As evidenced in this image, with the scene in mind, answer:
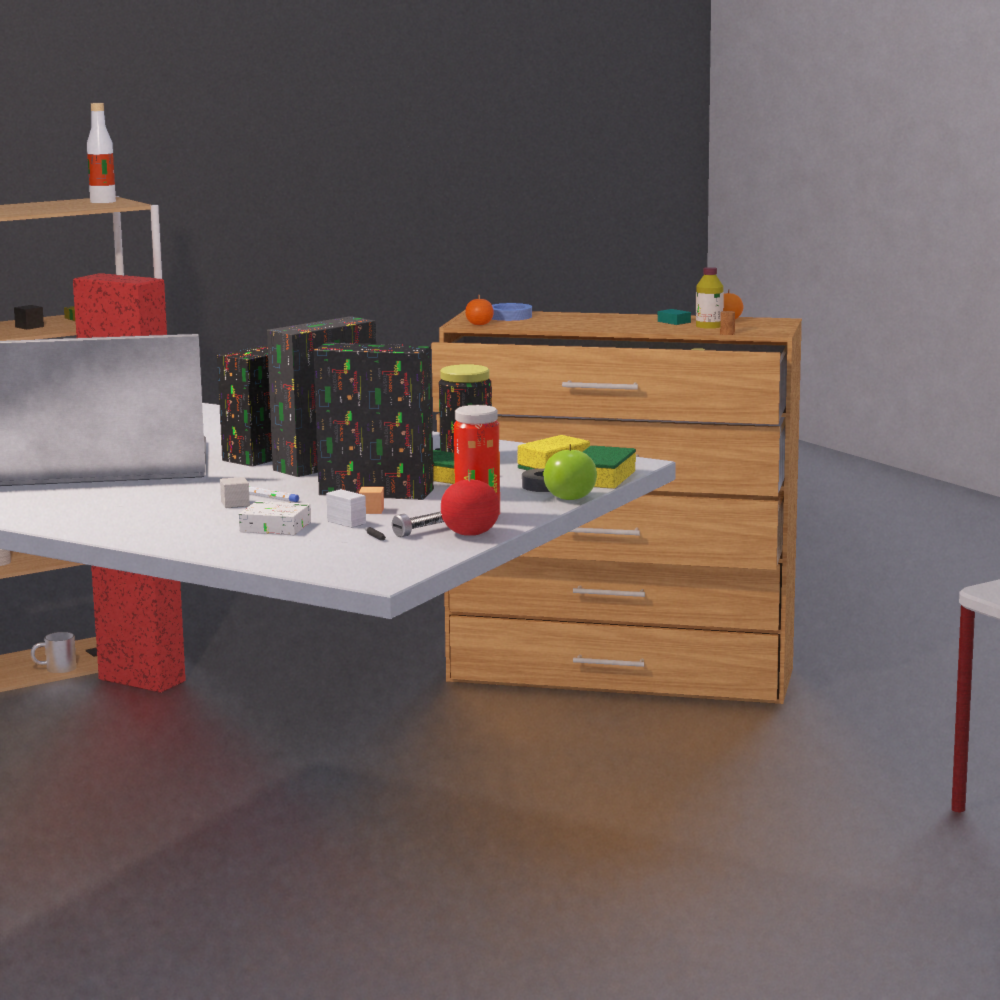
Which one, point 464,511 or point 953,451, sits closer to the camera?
point 464,511

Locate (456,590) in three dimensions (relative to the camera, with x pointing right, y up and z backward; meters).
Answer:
(-0.102, -0.213, -4.880)

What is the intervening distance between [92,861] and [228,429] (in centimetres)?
119.4

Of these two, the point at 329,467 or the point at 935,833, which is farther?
the point at 935,833

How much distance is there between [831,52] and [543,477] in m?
4.293

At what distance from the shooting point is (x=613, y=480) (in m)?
3.016

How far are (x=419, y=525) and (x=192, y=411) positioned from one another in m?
0.474

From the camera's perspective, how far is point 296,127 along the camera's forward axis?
665.1cm

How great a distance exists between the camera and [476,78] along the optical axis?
22.854 ft

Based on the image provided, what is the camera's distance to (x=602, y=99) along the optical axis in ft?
23.796

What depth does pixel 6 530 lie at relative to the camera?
2846 mm

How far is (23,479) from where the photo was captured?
10.102 feet

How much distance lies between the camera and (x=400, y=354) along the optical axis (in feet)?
9.593

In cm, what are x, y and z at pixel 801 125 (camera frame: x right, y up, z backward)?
(103.0, 128.0, -709.7)

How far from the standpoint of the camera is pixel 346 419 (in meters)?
2.966

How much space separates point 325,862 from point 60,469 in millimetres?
1205

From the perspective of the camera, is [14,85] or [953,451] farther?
[953,451]
